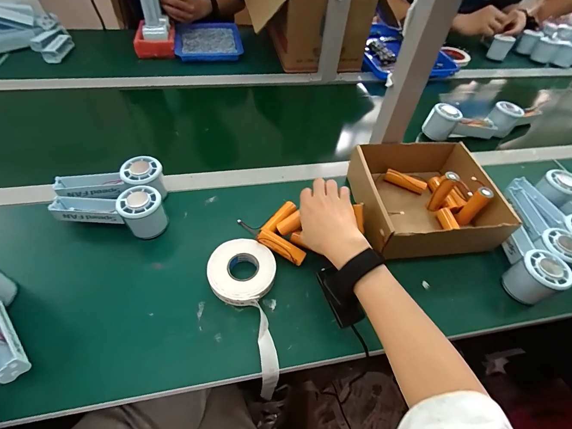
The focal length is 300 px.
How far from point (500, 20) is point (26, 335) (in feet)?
4.261

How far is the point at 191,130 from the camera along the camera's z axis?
1237mm

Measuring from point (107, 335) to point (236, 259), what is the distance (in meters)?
0.179

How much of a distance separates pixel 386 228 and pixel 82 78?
2.460ft

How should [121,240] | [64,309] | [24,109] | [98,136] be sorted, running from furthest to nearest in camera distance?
1. [98,136]
2. [24,109]
3. [121,240]
4. [64,309]

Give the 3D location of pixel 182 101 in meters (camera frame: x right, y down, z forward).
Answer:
(-0.382, -0.416, 1.116)

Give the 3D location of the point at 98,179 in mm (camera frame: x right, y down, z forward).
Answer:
(-288, -54, 464)

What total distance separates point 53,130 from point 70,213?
40.64 inches

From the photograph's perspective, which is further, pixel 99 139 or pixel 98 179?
pixel 99 139

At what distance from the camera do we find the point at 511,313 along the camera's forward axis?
41.2 cm

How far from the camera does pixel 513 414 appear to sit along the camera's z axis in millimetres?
801

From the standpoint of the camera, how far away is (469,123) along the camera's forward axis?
630 millimetres

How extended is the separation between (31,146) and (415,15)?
1.440m

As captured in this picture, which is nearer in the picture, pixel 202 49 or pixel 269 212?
pixel 269 212

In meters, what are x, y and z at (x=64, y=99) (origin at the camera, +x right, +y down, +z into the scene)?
(-0.802, -0.418, 1.098)

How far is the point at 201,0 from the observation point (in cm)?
87.9

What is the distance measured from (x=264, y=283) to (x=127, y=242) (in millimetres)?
216

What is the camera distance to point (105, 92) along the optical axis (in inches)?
43.54

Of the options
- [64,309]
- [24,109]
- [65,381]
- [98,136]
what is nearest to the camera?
[65,381]

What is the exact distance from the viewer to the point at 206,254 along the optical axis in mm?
423

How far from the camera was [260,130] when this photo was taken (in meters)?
1.202

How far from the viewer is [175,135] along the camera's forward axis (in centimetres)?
126.3

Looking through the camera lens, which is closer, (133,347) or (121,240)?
(133,347)
